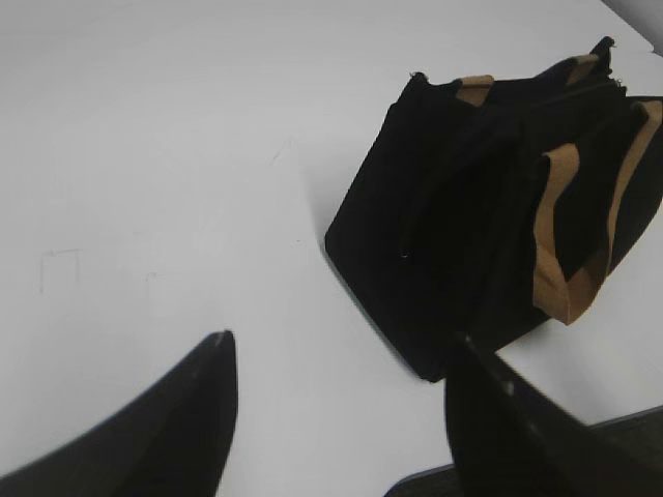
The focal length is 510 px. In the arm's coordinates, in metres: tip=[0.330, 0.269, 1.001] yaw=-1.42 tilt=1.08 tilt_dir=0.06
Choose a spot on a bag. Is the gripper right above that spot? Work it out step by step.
Bag: at (456, 238)
Where the gripper would land: below the image
Gap right in the image ≈ 0.090 m
Gap up in the image ≈ 0.148 m
Image right, in the arm's axes = (cos(yaw), sin(yaw)) = (cos(-1.42), sin(-1.42)) = (0.150, -0.989)
Image up, in the arm's axes = (-sin(yaw), cos(yaw)) = (0.989, 0.150)
Move = gap right * image right + gap up * image up = 0.090 * (0.150, -0.989) + 0.148 * (0.989, 0.150) = (0.160, -0.067) m
New position = tip + move = (0.330, 0.269) + (0.160, -0.067) = (0.490, 0.202) m
Distance to move = sqrt(0.160^2 + (-0.067)^2) = 0.173 m
Lined up (within 0.02 m)? 0.173 >= 0.02, so no
